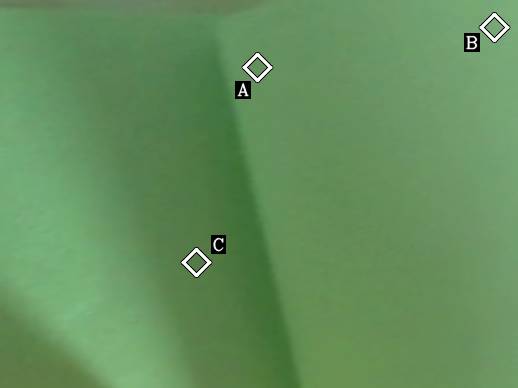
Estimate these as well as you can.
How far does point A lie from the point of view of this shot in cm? 7.7
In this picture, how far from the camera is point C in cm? 7.9
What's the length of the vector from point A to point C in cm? 2.1
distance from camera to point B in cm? 9.2
